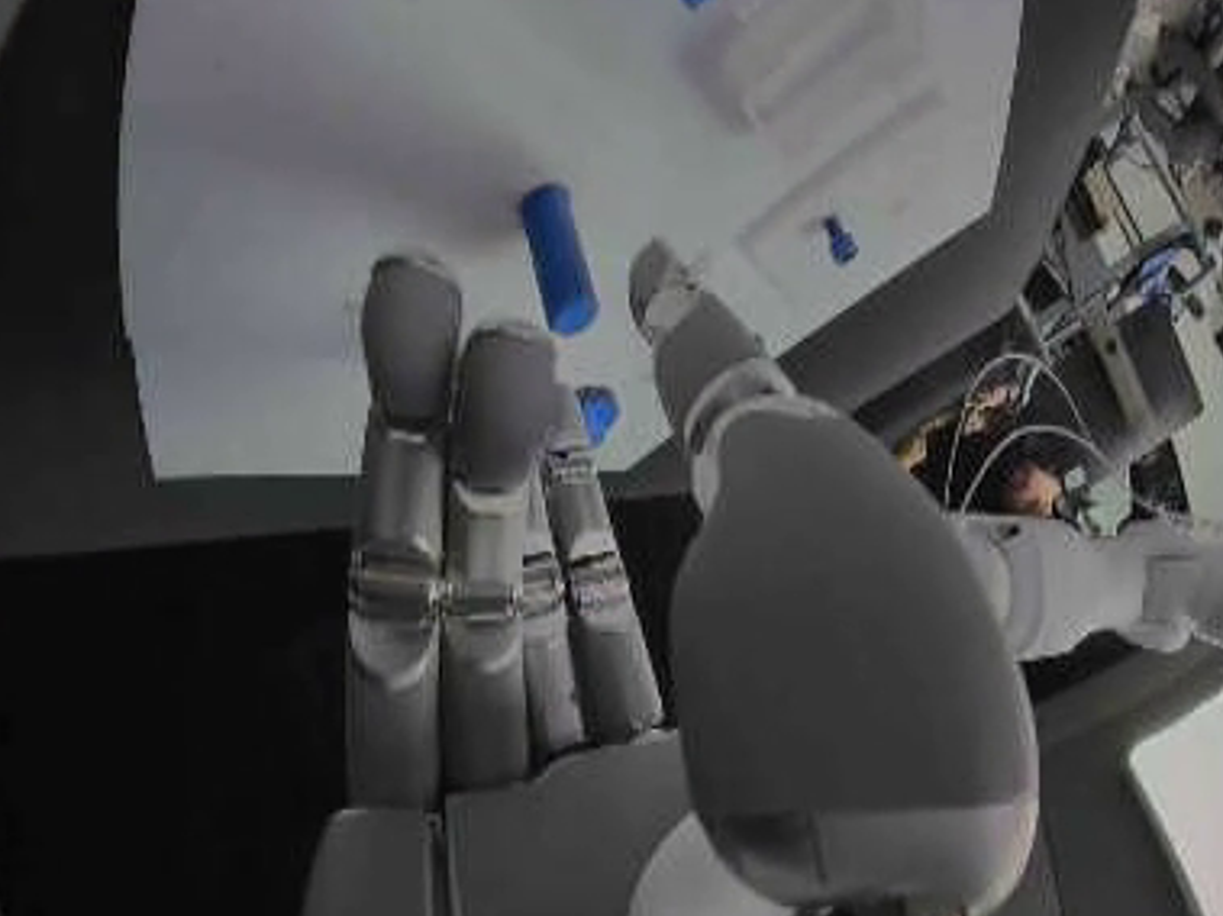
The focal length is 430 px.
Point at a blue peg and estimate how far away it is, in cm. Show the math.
Pixel: (563, 256)
Edge pixels: (539, 185), (579, 335)
Apparent span = √((579 − 539)² + (335 − 185)²) = 155 px
Actual span ≈ 4.6 cm
Distance from the camera = focal length × actual span ÷ apparent span = 430 × 4.6 ÷ 155 = 12.8 cm
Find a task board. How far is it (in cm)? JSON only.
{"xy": [834, 46], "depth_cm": 11.4}
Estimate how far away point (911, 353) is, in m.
0.537
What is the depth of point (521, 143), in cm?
11.6
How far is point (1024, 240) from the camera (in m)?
0.321
